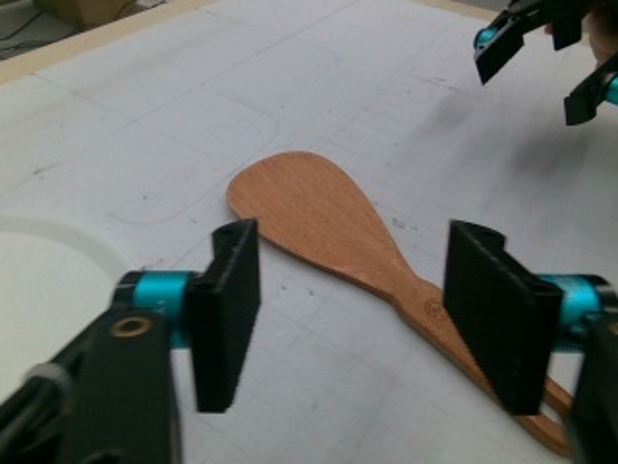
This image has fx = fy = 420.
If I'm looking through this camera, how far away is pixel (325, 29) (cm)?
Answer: Roughly 45.5 cm.
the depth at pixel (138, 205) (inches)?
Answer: Roughly 10.0 in.
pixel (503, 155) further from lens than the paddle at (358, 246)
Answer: Yes.
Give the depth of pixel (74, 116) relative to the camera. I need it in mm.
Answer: Roughly 318 mm.
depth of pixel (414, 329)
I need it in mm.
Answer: Roughly 203 mm.
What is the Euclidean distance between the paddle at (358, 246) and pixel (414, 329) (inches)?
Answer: Roughly 2.1 in.
